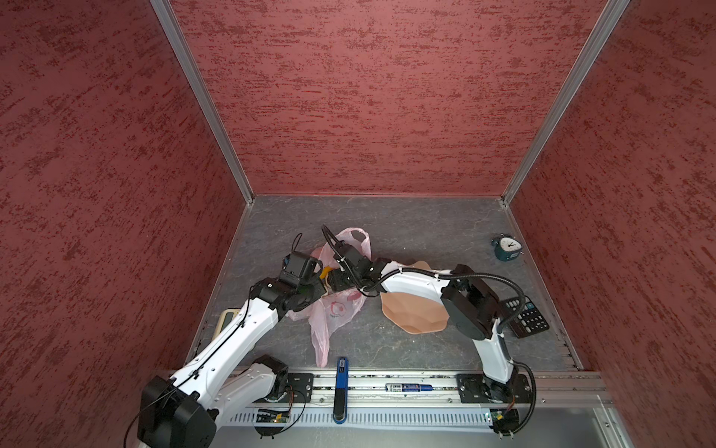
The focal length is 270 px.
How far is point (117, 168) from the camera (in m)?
0.60
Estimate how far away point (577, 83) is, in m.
0.86
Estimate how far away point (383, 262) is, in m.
0.69
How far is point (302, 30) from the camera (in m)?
0.76
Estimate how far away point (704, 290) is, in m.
0.54
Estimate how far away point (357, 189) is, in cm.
125.2
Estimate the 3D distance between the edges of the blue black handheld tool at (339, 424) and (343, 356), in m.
0.16
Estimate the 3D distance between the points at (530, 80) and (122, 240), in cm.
123.3
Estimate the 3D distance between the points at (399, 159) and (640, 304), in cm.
83.5
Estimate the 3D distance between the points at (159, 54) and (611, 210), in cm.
130.7
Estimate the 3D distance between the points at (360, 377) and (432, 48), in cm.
98.7
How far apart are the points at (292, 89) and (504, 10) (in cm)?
65.0
